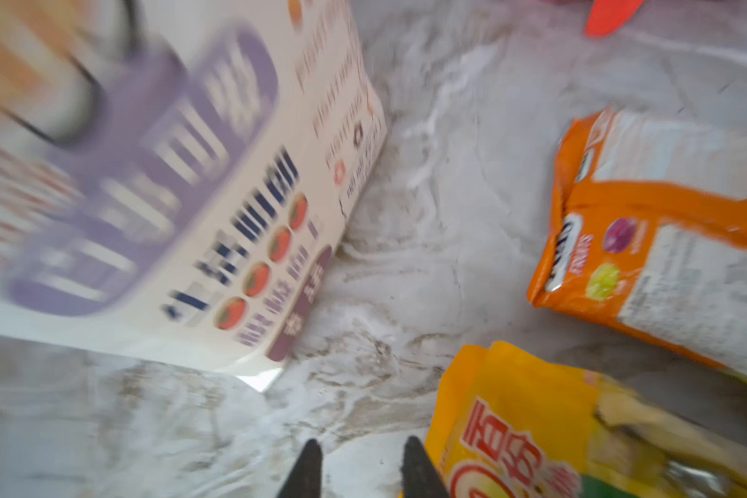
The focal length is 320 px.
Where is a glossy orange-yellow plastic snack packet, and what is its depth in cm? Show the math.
Location: (681, 257)
Edges: (674, 349), (705, 125)
Size in the image = √((705 - 674)² + (349 - 125)²) = 226 px
Real size ≈ 10.8 cm
Distance = focal length · real size / size in the image = 320 · 10.8 / 226 = 15.3 cm
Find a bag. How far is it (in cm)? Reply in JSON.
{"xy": [152, 141], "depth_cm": 8.4}
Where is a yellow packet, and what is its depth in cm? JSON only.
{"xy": [577, 473], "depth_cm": 10.6}
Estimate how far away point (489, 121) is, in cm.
23.9
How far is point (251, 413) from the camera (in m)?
0.206
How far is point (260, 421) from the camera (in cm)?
20.2
